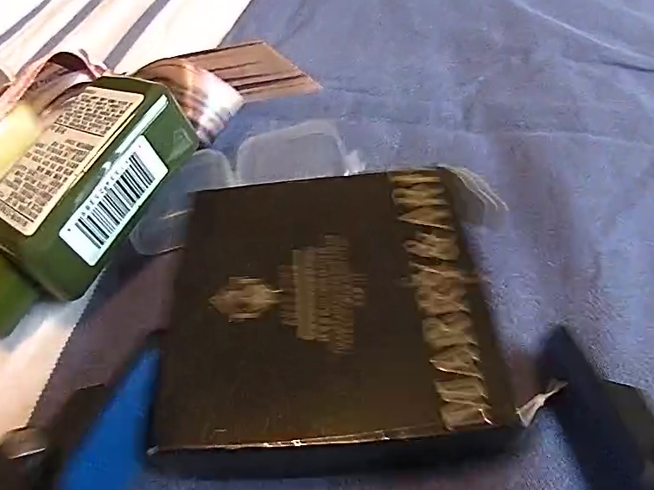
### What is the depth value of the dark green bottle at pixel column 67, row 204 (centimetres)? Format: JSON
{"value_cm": 12.0}

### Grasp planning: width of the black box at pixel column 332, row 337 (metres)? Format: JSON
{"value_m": 0.067}

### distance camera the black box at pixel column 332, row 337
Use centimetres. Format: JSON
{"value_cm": 10.3}

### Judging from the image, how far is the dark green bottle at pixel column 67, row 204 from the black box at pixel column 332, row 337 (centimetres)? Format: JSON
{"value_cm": 7.4}

